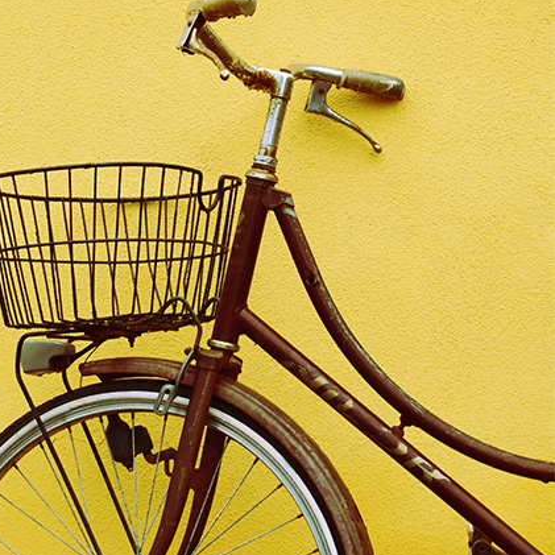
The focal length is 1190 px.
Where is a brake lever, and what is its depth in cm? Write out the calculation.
Position in the image: (328, 112)
Edge pixels: (310, 90), (380, 152)
Apparent span = sqrt((380 - 310)^2 + (152 - 90)^2) = 94 px
Real span ≈ 13.7 cm
Distance from the camera = focal length * real span / apparent span = 1190 * 13.7 / 94 = 173.4 cm
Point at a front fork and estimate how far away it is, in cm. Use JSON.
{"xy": [181, 492], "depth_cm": 153.6}
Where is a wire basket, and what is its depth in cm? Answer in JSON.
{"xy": [106, 245], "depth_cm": 170.1}
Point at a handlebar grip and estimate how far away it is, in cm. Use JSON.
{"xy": [226, 4], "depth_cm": 143.5}
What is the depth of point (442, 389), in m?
1.835
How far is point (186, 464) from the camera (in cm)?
153.6
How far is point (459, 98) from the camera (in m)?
1.845
